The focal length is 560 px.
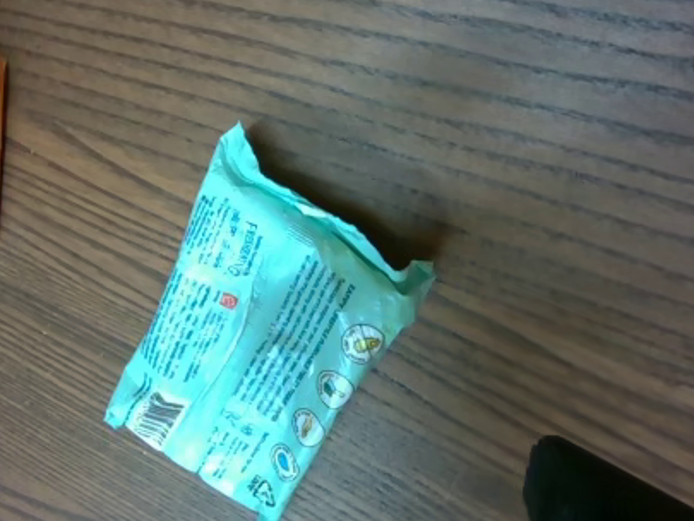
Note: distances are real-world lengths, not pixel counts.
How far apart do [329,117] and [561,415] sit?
0.397 feet

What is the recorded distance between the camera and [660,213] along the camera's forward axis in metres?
0.17

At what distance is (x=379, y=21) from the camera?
170 mm

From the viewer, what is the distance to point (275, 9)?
174 millimetres

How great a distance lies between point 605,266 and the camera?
177 mm

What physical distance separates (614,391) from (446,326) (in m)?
0.05

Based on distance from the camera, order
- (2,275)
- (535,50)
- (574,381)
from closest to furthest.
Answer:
(535,50) → (574,381) → (2,275)

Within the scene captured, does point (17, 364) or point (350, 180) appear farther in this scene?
point (17, 364)

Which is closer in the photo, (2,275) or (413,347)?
(413,347)

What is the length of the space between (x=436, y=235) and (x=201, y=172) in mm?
82

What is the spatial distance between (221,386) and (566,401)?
0.11 metres

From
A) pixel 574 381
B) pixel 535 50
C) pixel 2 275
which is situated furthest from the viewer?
pixel 2 275

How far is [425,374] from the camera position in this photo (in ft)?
0.64

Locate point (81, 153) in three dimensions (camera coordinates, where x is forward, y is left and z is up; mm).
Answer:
(196, 100, 40)

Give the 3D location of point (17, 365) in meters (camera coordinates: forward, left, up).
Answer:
(0.225, 0.144, -0.046)

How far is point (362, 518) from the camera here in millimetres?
211

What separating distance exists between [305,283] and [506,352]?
7.1 centimetres

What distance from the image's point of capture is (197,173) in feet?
0.62

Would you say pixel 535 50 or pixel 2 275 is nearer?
pixel 535 50

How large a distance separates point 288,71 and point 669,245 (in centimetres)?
12.4

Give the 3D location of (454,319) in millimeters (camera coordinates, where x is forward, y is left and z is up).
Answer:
(188, -34, -19)

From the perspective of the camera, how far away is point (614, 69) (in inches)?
6.48

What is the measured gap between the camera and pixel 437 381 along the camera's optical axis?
0.19 meters
